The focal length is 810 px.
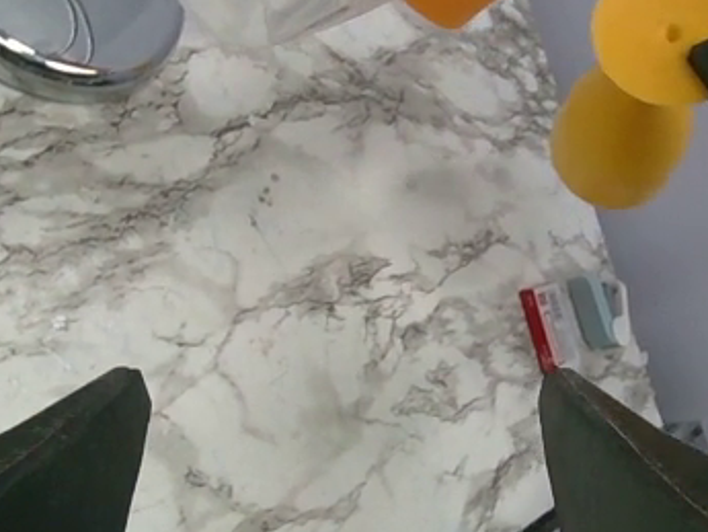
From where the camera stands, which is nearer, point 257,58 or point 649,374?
point 257,58

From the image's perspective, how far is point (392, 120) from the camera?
1.919 feet

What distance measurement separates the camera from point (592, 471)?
0.373 ft

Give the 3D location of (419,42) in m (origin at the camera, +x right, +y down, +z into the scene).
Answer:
(0.052, -0.175, 0.632)

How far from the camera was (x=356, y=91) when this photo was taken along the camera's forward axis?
56.5 centimetres

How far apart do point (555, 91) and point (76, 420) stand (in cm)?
70.9

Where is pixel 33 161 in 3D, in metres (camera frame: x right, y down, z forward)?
(-0.154, -0.050, 0.393)

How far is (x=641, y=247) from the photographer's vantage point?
772 millimetres

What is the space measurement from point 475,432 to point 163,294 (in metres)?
0.25

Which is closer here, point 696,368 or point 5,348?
point 5,348

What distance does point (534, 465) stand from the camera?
593 millimetres

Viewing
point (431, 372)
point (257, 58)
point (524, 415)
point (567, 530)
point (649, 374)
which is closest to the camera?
point (567, 530)

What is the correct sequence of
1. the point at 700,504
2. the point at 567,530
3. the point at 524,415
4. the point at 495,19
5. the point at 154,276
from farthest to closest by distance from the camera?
1. the point at 495,19
2. the point at 524,415
3. the point at 154,276
4. the point at 567,530
5. the point at 700,504

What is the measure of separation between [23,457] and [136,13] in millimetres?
373

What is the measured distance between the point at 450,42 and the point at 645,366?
0.35m

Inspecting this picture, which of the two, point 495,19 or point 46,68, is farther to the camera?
point 495,19

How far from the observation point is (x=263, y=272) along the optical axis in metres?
0.47

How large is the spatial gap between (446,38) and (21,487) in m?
0.61

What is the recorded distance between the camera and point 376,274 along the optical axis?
532mm

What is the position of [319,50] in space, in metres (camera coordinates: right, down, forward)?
(-0.023, -0.146, 0.551)

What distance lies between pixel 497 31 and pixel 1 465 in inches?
26.85

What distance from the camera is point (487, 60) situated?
0.69 m

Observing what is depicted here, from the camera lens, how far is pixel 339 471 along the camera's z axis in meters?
0.47
